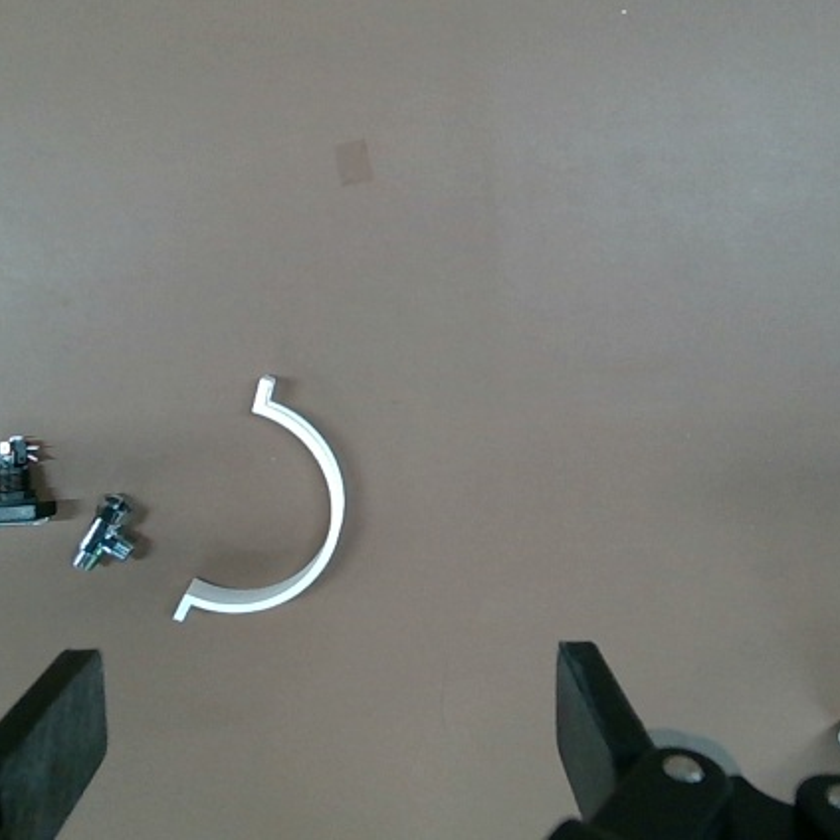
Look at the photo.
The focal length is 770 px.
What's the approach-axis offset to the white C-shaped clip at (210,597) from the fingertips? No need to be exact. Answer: 0.39 m.
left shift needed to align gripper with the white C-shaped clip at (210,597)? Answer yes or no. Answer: Yes.
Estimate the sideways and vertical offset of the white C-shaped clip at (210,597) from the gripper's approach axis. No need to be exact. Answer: Left: 0.12 m, then down: 0.14 m.
